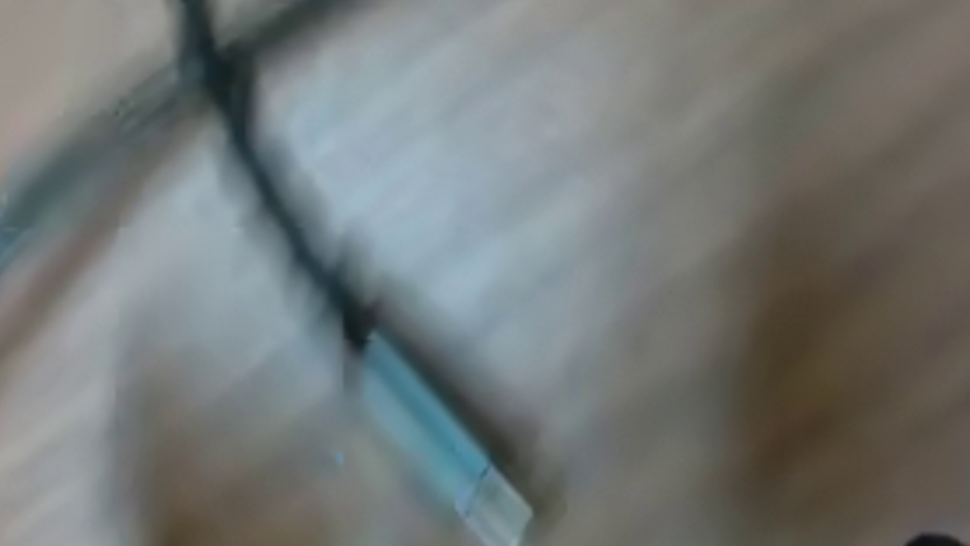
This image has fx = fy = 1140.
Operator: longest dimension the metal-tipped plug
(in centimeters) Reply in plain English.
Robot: Maybe 3 cm.
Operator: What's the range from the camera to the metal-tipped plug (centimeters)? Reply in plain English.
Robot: The camera is 14 cm from the metal-tipped plug.
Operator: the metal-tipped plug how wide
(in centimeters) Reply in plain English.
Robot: Looks like 1 cm.
